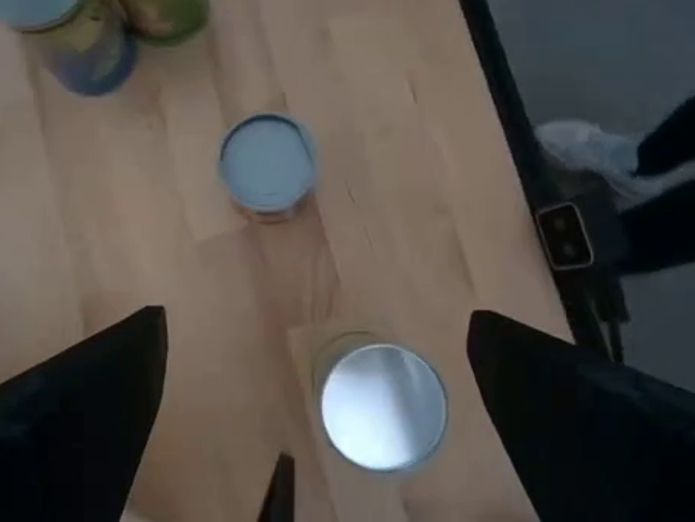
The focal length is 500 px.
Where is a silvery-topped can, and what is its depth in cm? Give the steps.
Pixel: (382, 407)
Endpoints: (315, 402), (447, 402)
Size in the image = 447 - 315 = 132 px
Real size: about 6.8 cm
Depth = focal length * real size / size in the image = 500 * 6.8 / 132 = 25.8 cm
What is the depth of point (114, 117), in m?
0.375
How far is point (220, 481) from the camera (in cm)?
34.4
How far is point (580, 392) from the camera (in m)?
0.074
